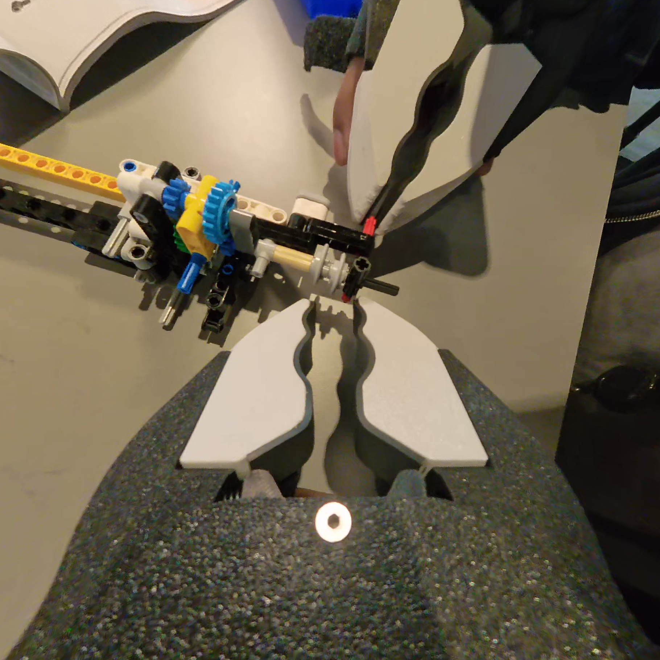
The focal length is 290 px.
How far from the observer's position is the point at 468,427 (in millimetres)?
70

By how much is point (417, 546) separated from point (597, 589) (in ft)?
0.093

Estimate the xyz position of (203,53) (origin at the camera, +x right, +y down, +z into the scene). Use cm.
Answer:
(-8.6, -19.0, 19.7)

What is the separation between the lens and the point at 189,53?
196 millimetres

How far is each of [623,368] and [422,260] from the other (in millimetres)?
136

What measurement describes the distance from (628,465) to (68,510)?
0.925ft

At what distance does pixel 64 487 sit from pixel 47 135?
0.185 metres

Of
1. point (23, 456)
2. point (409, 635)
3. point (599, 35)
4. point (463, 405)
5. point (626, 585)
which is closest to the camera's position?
point (409, 635)

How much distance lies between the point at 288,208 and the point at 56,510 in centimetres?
17.5

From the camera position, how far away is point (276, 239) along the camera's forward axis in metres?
0.123

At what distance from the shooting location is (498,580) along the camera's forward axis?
44mm

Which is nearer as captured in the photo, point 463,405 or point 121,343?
point 463,405

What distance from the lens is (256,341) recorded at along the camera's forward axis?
0.100m

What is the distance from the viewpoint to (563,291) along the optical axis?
7.15 inches

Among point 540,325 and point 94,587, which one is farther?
point 540,325

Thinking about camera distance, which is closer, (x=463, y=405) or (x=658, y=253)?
(x=463, y=405)

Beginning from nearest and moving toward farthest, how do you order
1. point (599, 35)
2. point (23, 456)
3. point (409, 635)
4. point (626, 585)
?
point (409, 635)
point (23, 456)
point (626, 585)
point (599, 35)

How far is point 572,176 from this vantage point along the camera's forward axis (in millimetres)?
211

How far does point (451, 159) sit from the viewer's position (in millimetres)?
123

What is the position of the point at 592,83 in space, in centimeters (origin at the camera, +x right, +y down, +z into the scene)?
(22.0, -20.7, 23.4)

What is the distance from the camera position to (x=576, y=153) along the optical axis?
218 mm

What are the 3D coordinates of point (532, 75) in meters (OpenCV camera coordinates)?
(0.083, -0.105, 0.115)

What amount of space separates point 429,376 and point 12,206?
0.195 metres
